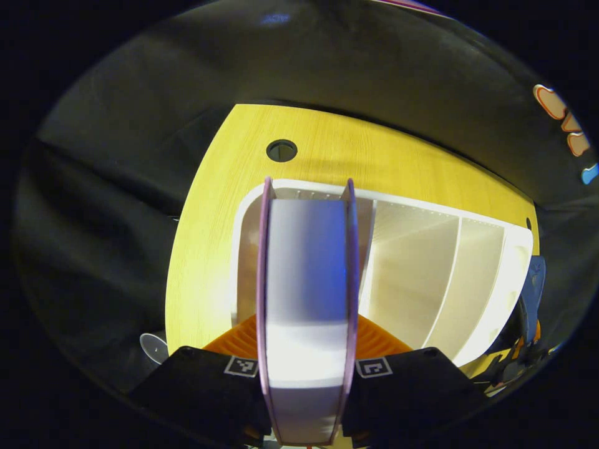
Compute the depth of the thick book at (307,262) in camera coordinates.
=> Close to 8.8 centimetres.
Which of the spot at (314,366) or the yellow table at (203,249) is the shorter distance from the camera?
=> The spot at (314,366) is in front.
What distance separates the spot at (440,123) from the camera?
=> Close to 26.9 centimetres.
